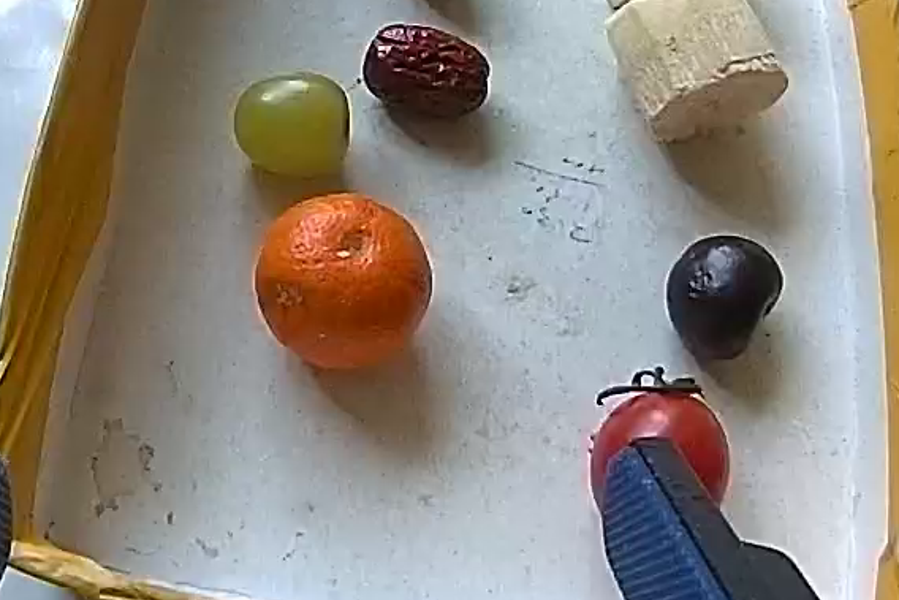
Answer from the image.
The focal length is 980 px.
1. Need depth of the tangerine seen at (339, 260) from the camera. Give it in millimetres. No need to be exact.
188
2. How wide does the tangerine seen at (339, 260) measure (millimetres)? No need to be exact.
35
3. Distance from the tangerine seen at (339, 260) to the shallow yellow-rimmed tray seen at (410, 502) (millimetres)? No need to be exact.
55
